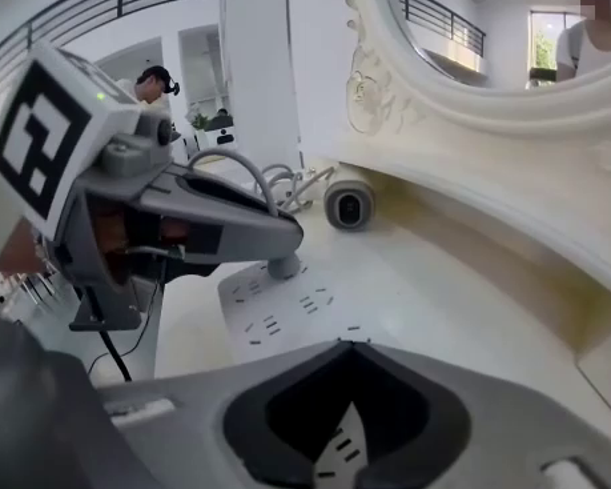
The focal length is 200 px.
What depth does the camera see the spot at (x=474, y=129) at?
17.0 centimeters.
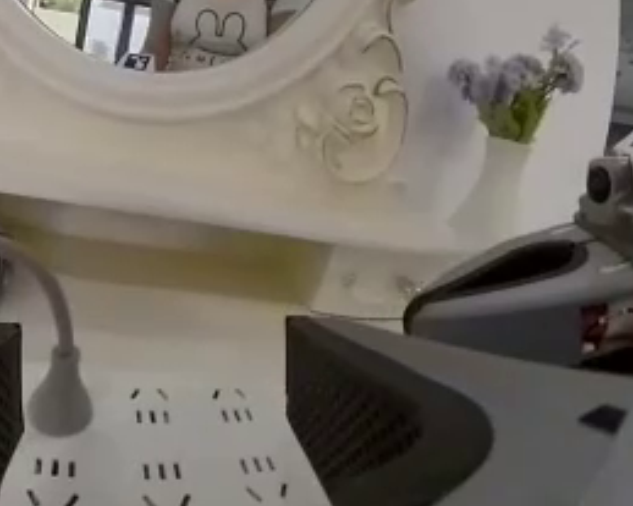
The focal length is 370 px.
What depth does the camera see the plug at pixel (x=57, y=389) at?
13.2 centimeters.
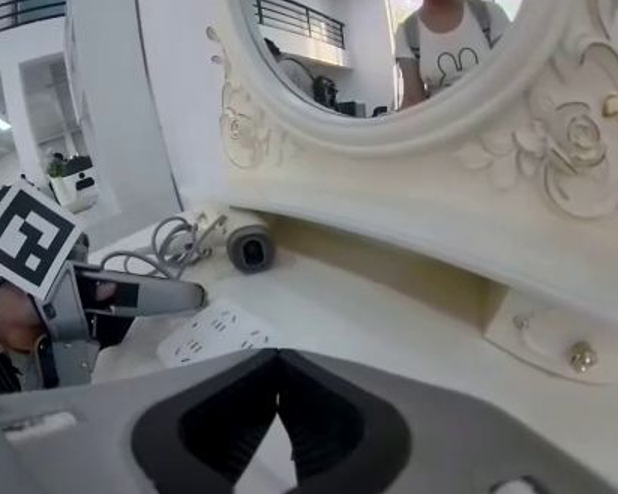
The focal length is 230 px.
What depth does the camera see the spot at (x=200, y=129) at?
53.0 centimeters.
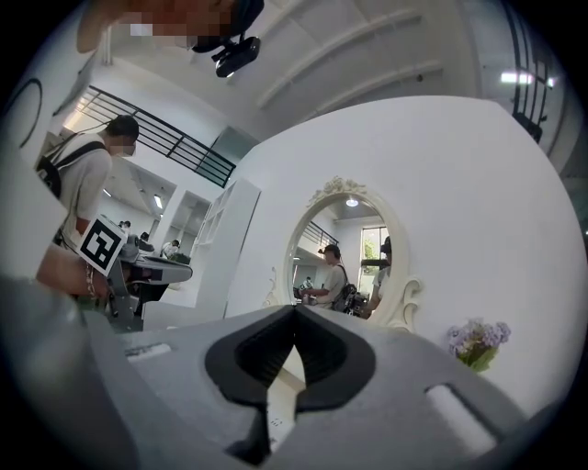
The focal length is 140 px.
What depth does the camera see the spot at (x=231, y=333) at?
6.2 centimeters.
